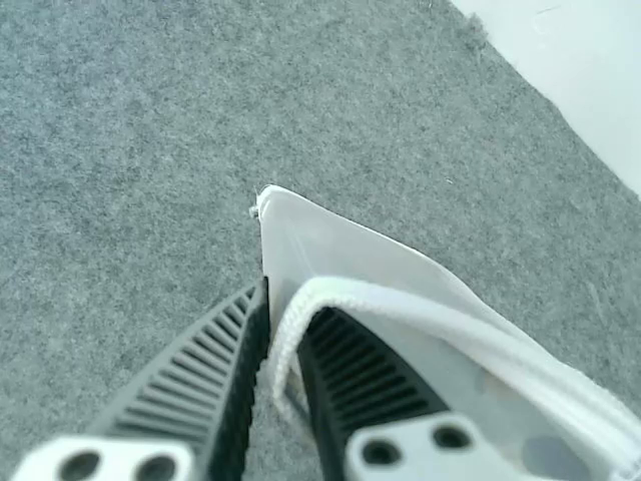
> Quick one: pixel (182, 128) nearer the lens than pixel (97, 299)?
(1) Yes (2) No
(2)
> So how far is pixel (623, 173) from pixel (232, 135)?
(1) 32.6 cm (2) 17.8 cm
(1)
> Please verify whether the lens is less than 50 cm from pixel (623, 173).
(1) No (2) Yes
(2)
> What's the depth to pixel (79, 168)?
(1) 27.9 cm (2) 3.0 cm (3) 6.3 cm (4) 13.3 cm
(1)
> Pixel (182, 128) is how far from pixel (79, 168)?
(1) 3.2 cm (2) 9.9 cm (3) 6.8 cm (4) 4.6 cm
(3)
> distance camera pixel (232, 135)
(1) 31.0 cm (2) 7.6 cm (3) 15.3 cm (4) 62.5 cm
(1)
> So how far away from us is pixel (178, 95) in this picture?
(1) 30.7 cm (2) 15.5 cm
(1)
